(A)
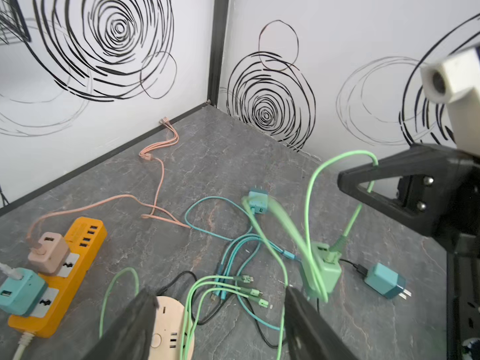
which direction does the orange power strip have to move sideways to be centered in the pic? Right.
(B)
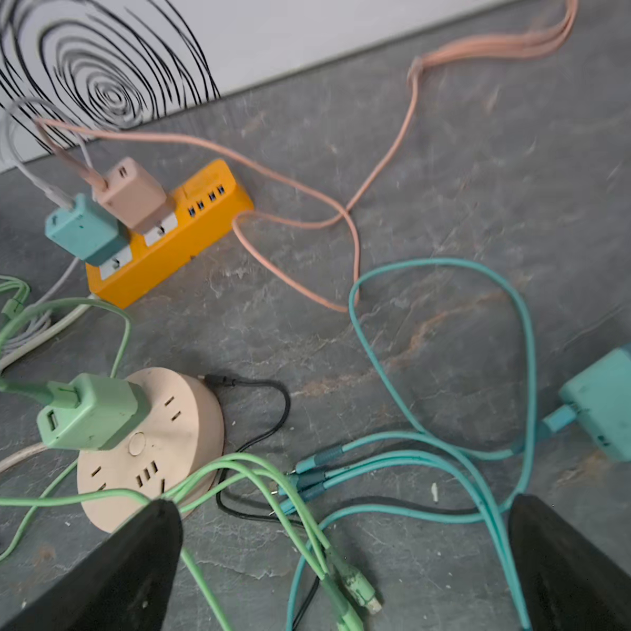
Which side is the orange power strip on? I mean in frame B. Left.
